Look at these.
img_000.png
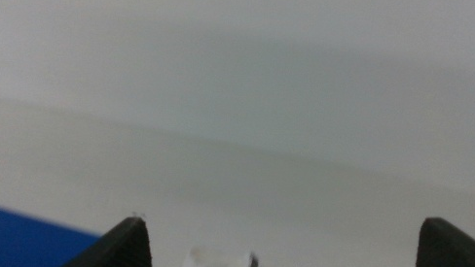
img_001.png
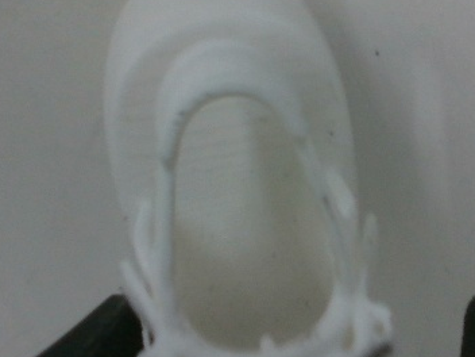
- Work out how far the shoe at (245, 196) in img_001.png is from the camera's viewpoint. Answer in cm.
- The camera is 14.3 cm from the shoe at (245, 196) in img_001.png.
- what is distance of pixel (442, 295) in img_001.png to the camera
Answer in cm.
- Roughly 16.1 cm from the viewpoint.
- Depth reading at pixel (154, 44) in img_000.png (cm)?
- It's roughly 65.0 cm from the lens.
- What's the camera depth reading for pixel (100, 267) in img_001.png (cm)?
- Roughly 15.7 cm.
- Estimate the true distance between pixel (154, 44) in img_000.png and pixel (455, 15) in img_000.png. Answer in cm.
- About 41.0 cm apart.
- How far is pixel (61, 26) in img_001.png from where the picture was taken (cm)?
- Looks like 13.6 cm.
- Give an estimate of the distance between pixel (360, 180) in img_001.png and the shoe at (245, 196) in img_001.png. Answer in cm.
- Straight line: 2.9 cm.
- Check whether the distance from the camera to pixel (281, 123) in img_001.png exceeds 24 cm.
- nope
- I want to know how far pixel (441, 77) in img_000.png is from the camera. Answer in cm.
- About 57.3 cm from the camera.
